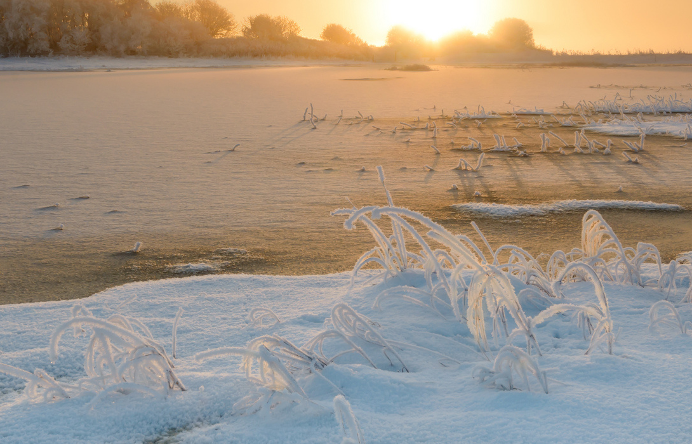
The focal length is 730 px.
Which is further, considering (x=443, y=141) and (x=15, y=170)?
(x=443, y=141)

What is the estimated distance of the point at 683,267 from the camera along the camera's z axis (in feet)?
9.81

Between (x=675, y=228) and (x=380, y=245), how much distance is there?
92.8 inches

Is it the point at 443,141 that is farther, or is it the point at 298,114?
the point at 298,114

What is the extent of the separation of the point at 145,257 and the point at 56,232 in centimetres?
79

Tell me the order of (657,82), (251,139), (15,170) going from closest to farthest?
(15,170)
(251,139)
(657,82)

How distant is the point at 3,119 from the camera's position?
384 inches

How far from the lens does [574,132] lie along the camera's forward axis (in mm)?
9347

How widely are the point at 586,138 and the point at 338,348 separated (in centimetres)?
648

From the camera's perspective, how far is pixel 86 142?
25.2 ft

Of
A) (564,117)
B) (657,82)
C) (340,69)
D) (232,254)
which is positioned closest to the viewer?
(232,254)

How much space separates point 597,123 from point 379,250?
804cm

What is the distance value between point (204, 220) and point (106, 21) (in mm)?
36323

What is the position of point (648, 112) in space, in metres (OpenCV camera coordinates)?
(4.63, -1.73, 11.92)

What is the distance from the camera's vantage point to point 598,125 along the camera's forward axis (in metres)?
9.78

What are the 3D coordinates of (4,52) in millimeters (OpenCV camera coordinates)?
(-16364, -8122, 32825)

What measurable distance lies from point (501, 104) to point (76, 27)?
29.2m

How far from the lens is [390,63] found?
39583 millimetres

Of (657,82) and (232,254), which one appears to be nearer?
(232,254)

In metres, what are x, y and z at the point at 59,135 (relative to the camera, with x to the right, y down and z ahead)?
(-3.39, -1.02, 8.24)

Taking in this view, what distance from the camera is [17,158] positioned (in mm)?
6551

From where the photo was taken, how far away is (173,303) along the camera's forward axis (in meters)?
2.78

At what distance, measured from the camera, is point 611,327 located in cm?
220
